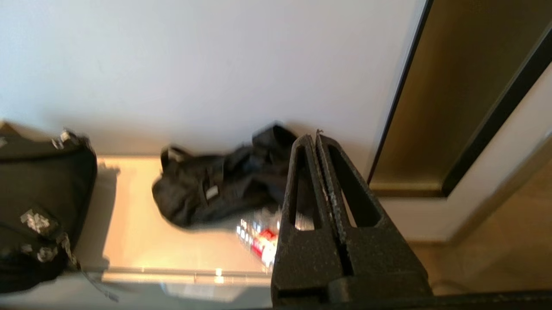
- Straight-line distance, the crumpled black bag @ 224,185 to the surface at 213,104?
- It comes to 20.4 cm.
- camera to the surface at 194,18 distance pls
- 53.7 cm, roughly.
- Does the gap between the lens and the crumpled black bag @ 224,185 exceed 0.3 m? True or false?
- true
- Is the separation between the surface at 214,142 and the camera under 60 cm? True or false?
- false
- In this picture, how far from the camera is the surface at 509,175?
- Looks like 88.5 cm.
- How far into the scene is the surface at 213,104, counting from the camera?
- 70.0 cm.
